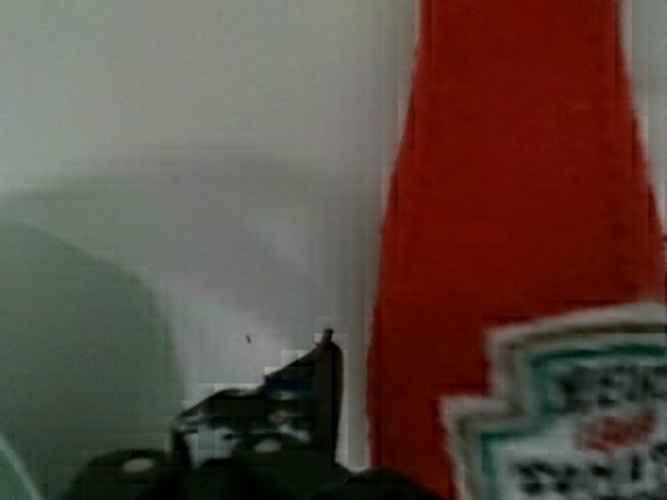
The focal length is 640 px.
Checking: how far is the surface at (405,436) from my camera right now? Answer in a sentence.
The image puts the surface at (405,436) at a depth of 152 mm.

Report the point-to-point distance between the surface at (105,246) and the ketchup at (517,228). Answer in a sentence.
From the surface at (105,246) to the ketchup at (517,228) it is 115 mm.

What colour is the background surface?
It is a pale greyish white.

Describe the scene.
A blurry close-up shows a red bottle-shaped item with a white and green label on the right, against a pale surface. Dark gripper parts stick up from the bottom edge, and a rounded, pale greenish shape or shadow is on the left.

How far does the camera sit from the surface at (105,246)? Answer in a sentence.
The depth of the surface at (105,246) is 188 mm.

What's the z-distance of the ketchup at (517,228) from the camera? Answer in a sentence.
The distance from the camera to the ketchup at (517,228) comes out to 155 mm.

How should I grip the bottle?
Close the gripper around its sides with gentle, even pressure so it doesn't slip or get squashed.

